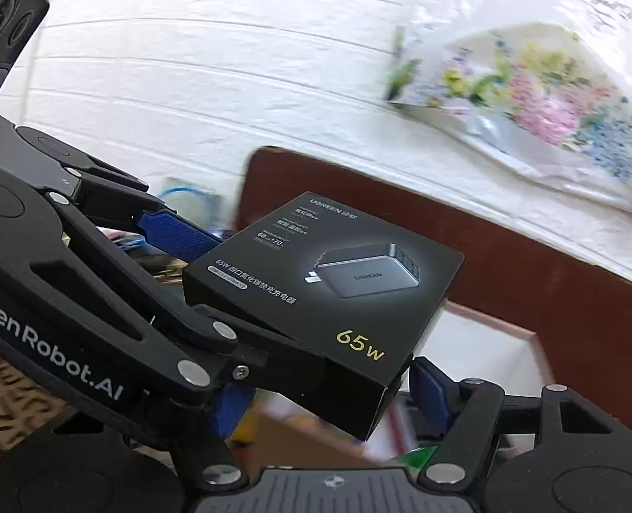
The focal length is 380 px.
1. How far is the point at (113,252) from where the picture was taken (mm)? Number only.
88
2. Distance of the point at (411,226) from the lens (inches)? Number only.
19.0
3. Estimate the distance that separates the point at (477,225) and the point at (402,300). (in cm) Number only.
36.1
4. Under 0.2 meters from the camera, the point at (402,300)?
yes
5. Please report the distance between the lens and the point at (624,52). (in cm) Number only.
30.1
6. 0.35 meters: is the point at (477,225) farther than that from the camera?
yes
